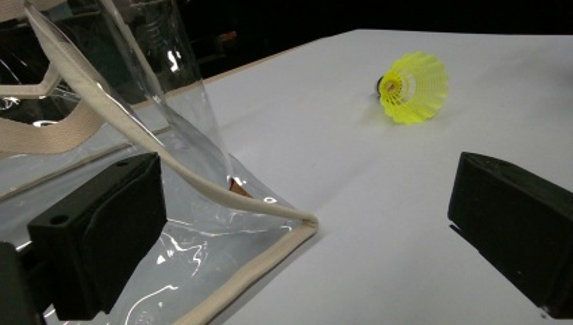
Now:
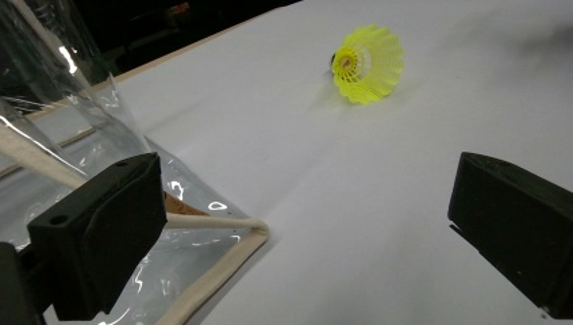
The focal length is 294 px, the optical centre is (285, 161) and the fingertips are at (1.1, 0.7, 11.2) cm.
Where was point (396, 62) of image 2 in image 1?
[441, 88]
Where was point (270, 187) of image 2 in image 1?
[319, 188]
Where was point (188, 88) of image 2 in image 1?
[244, 101]
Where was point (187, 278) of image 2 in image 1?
[240, 260]
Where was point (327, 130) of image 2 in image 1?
[372, 145]
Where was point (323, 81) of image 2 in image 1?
[369, 103]
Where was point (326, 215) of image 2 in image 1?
[371, 216]
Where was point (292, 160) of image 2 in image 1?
[339, 167]
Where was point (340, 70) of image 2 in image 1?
[385, 93]
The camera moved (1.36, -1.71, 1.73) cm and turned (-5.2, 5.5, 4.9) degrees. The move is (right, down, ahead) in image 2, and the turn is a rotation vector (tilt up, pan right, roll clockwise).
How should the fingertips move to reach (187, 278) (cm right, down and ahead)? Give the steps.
In image 1: (240, 260)
Lens distortion: small
Without the rotation = (240, 260) rotated by (5.2, -5.5, -4.9) degrees = (220, 237)
Parallax in y = 237 - 278 = -41 px
Pixels from centre = 237 - 161 = 76 px
Depth = (focal length * move down - pixels from centre * move ahead) / parallax = (294 * (-1.71) - 76 * 1.73) / (-41) = (-502.74 - 131.48) / (-41) = -634.22 / (-41) = 15.5 cm
Right of the camera = (x - centre x) * depth / focal length = (187 - 285) * 15.5 / 294 = -5.2 cm
Down from the camera = (y - centre y) * depth / focal length = (278 - 161) * 15.5 / 294 = 6.2 cm
Offset = (right, down, depth) - fingertips = (-5.2, 6.2, 15.5) - (1.1, 0.7, 11.2) = (-6.3, 5.5, 4.3) cm
Between the fingers? no
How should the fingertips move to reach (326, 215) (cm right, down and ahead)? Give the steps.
In image 1: (371, 216)
Lens distortion: small
Without the rotation = (371, 216) rotated by (5.2, -5.5, -4.9) degrees = (343, 182)
Parallax in y = 182 - 215 = -33 px
Pixels from centre = 182 - 161 = 21 px
Depth = (focal length * move down - pixels from centre * move ahead) / parallax = (294 * (-1.71) - 21 * 1.73) / (-33) = (-502.74 - 36.33) / (-33) = -539.07 / (-33) = 16.3 cm
Right of the camera = (x - centre x) * depth / focal length = (326 - 285) * 16.3 / 294 = 2.3 cm
Down from the camera = (y - centre y) * depth / focal length = (215 - 161) * 16.3 / 294 = 3.0 cm
Offset = (right, down, depth) - fingertips = (2.3, 3.0, 16.3) - (1.1, 0.7, 11.2) = (1.2, 2.3, 5.1) cm
Between the fingers? no
